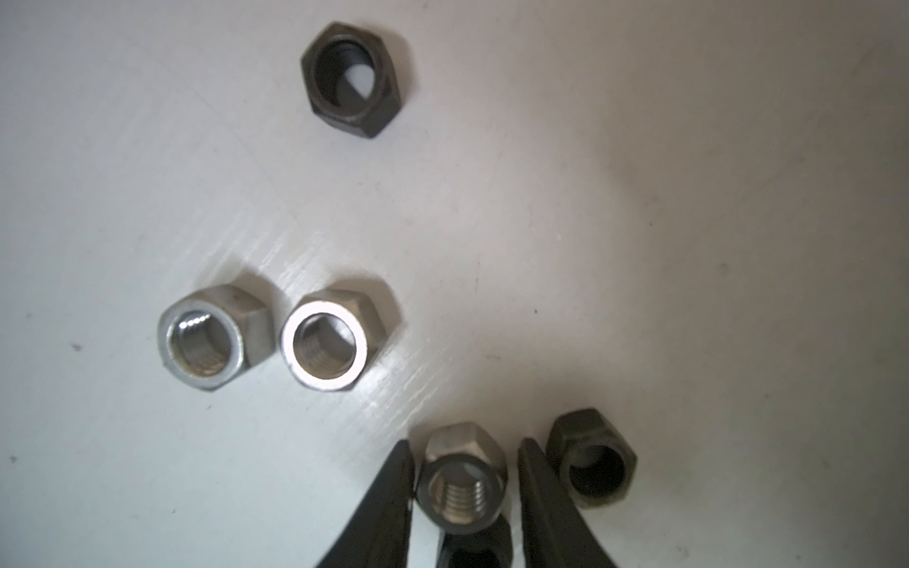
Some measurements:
As a shutter curtain closes across the frame starting from the right, which is hidden last, the black nut at (345, 46) or the dark nut at (484, 549)? The black nut.
Printing this photo line by line beginning at the top, would the silver nut at (219, 353) start printing earlier than the black nut at (345, 46)? No.
Suppose a light puff of air blows the dark nut at (484, 549) slightly toward the camera's right. Do the dark nut at (484, 549) and the silver nut at (219, 353) end up further apart or closer together? Further apart.
Is a left pan the correct fix for the silver nut at (219, 353) being off-centre? Yes.
